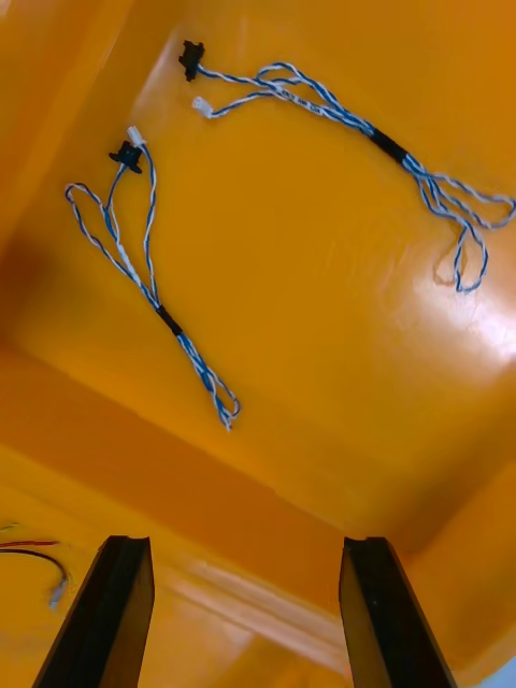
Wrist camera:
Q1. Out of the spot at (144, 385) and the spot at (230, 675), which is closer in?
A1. The spot at (144, 385)

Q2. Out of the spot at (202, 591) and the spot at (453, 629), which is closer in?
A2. The spot at (202, 591)

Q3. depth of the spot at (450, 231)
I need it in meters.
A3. ~0.208 meters

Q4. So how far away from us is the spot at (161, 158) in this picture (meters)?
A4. ~0.194 meters

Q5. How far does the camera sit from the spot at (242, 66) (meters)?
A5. ~0.183 meters

